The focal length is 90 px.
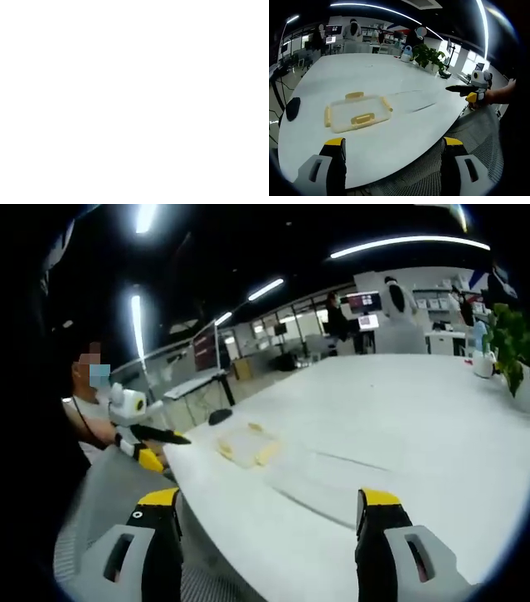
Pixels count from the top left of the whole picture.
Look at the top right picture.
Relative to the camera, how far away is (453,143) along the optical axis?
75 millimetres

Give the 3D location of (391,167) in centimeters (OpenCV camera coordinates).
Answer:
(-1.2, 13.6, 13.2)

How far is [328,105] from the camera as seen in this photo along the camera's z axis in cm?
20.7

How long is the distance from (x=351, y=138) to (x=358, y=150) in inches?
1.30

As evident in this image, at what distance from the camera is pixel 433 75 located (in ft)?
2.577

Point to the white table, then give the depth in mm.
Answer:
(391, 77), 466 mm

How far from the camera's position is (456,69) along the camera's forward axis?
455.0cm

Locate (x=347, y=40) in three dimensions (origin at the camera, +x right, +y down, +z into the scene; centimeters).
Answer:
(-149.3, -173.0, 179.4)

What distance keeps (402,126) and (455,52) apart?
253.24 inches

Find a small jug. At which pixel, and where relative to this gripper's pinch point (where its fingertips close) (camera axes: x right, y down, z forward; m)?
(407, 54), offset (0.114, -0.595, 0.822)

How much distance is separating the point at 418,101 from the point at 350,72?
39.9cm

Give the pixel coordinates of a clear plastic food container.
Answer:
(357, 113)

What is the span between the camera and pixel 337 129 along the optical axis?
0.160 metres

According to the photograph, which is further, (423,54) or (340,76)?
(423,54)

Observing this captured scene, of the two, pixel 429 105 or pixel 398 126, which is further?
pixel 429 105

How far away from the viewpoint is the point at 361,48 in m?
1.229

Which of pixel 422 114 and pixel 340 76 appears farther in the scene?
pixel 340 76

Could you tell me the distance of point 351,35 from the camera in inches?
69.52

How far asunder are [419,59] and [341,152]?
0.967 meters

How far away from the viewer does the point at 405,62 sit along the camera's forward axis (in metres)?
0.945

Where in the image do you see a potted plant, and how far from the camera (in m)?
(428, 58), 0.771 m
